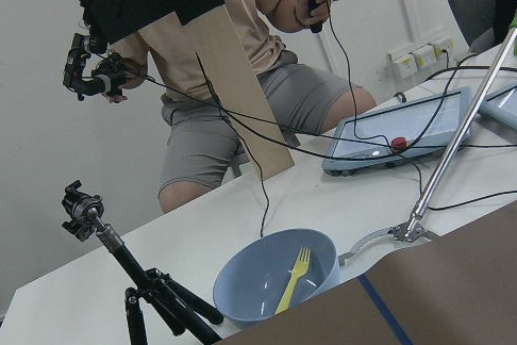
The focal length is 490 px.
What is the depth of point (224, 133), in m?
1.454
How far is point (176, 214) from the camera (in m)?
1.253
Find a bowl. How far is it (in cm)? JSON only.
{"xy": [250, 283], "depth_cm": 79.2}
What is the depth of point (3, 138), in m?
2.277
